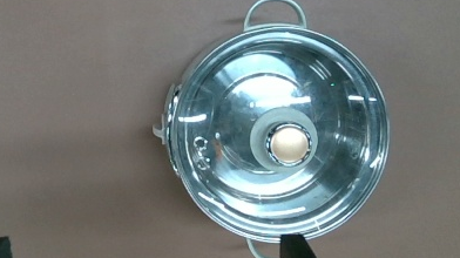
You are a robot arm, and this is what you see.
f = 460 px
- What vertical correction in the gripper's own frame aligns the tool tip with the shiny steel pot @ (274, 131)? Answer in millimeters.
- Down 29 millimeters.
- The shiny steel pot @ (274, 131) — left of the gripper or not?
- No.
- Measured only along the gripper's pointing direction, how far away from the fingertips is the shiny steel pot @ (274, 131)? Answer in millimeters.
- About 295 millimeters.
